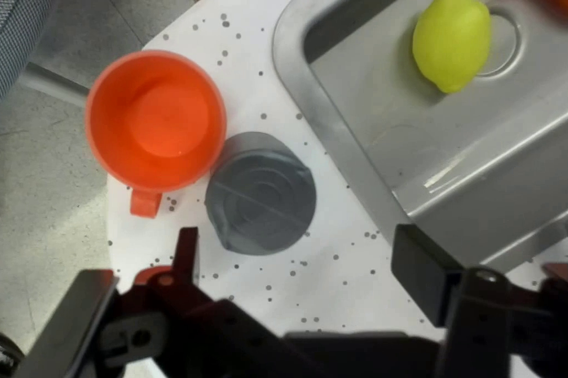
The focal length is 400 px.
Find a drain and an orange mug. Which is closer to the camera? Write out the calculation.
Drain: at (502, 47), depth ≈ 25.9 cm
Orange mug: at (163, 119), depth ≈ 20.5 cm
Compare the depths: 20.5 < 25.9
Closer: orange mug
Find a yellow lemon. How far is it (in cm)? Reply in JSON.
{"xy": [452, 47], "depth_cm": 22.7}
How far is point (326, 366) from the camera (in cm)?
8.2
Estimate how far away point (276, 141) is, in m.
0.203
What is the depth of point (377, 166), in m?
0.277
